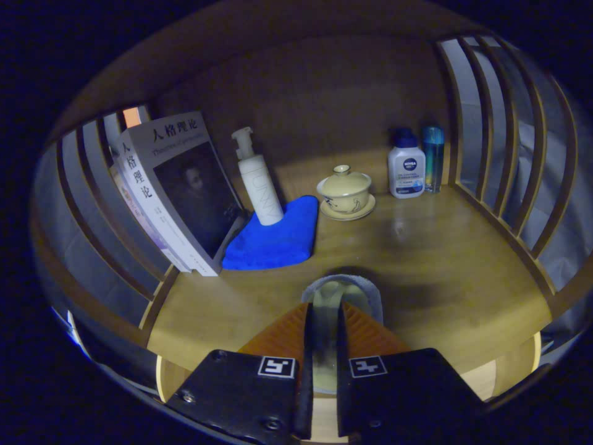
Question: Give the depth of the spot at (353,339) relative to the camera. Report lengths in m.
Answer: 0.083 m

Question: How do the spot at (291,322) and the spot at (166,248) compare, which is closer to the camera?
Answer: the spot at (291,322)

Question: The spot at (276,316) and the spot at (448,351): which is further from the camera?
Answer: the spot at (276,316)

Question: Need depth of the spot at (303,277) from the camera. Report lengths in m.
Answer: 0.244 m

